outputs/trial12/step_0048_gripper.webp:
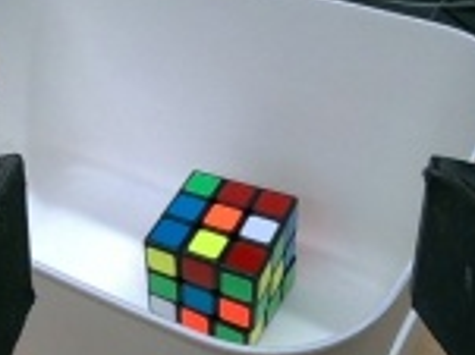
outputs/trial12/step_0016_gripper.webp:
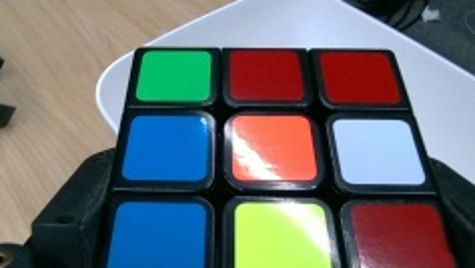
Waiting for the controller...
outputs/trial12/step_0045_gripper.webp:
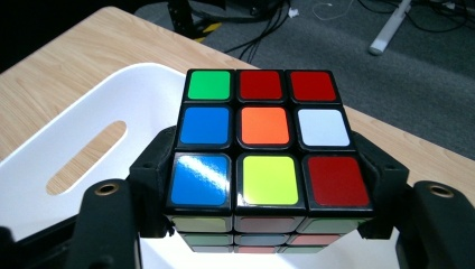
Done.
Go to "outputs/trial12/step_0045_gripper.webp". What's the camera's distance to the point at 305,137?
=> 8.4 centimeters
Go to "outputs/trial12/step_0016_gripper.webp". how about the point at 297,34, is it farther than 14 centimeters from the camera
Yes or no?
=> yes
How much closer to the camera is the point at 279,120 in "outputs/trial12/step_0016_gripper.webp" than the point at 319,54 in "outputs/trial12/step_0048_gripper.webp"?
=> 22.7 centimeters
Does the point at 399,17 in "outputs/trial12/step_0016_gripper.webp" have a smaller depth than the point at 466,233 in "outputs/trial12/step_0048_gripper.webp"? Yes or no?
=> no
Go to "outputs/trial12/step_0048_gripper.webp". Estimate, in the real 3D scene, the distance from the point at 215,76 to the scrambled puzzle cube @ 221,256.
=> 10.0 centimeters
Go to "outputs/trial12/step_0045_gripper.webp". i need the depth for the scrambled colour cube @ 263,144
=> 8.3 centimeters
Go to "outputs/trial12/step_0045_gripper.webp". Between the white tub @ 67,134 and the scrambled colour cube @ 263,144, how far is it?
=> 17.7 centimeters
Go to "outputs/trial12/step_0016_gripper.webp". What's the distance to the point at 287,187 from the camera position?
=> 8.2 centimeters
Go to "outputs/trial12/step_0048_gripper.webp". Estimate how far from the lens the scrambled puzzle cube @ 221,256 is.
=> 30.5 centimeters
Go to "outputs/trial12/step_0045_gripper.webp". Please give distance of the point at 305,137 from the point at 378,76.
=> 136.3 centimeters
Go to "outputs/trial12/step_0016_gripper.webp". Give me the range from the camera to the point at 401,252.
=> 7.4 centimeters
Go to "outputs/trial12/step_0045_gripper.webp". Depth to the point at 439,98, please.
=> 113.9 centimeters
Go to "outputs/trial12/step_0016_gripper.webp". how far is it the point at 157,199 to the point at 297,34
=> 27.8 centimeters
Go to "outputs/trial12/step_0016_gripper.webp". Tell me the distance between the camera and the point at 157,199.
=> 8.0 centimeters
